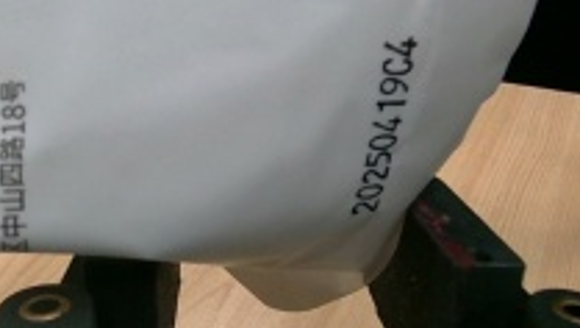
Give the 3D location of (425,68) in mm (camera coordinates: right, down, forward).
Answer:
(14, -10, 68)

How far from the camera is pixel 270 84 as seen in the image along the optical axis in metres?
0.063

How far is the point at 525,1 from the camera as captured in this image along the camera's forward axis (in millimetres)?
69

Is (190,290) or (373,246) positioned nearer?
(373,246)

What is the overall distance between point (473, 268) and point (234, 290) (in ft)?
0.561

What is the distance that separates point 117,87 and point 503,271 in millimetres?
48

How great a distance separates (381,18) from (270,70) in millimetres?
13

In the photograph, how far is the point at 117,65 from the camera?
2.38 inches

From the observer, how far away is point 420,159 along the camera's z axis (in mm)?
74

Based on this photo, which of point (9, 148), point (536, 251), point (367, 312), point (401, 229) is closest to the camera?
point (9, 148)

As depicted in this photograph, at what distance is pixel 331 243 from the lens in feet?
0.246

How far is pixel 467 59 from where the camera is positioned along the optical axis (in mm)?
69

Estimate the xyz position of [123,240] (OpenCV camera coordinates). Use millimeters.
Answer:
(-18, 8, 65)

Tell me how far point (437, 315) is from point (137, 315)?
0.121ft

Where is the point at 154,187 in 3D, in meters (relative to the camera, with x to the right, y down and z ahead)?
(-0.015, 0.003, 0.063)

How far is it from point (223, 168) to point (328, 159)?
1.2 cm

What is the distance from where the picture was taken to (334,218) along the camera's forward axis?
72 millimetres

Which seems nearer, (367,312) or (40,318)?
(40,318)

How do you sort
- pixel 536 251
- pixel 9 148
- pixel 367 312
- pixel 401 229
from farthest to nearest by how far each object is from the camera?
pixel 536 251, pixel 367 312, pixel 401 229, pixel 9 148

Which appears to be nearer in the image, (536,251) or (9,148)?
(9,148)

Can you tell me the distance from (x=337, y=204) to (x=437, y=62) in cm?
1.9

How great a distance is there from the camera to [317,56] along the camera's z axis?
0.064 m

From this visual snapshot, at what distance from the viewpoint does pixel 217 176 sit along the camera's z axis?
2.51 inches
